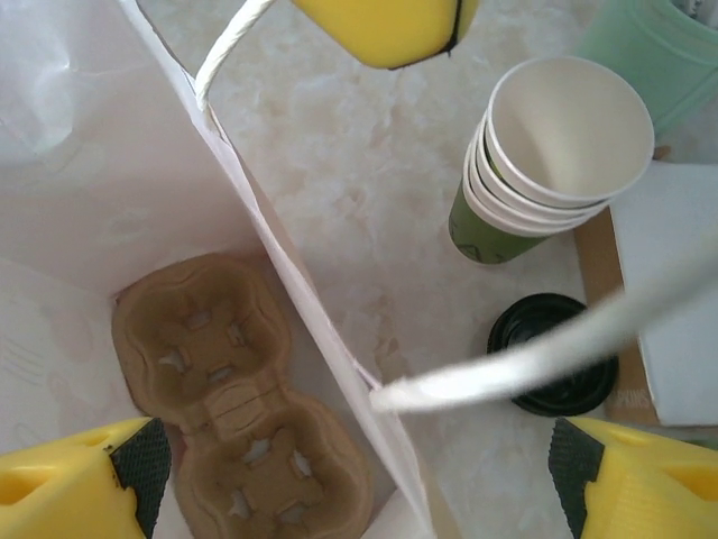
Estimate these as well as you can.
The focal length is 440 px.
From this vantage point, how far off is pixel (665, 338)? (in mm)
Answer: ~310 mm
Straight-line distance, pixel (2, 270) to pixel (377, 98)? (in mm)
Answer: ~323 mm
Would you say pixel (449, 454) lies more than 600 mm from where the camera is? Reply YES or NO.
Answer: NO
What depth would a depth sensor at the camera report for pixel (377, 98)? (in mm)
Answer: ~414 mm
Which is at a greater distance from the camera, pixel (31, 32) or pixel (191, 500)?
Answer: pixel (191, 500)
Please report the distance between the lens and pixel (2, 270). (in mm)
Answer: ~206 mm
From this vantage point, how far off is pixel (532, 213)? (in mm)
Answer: ~244 mm
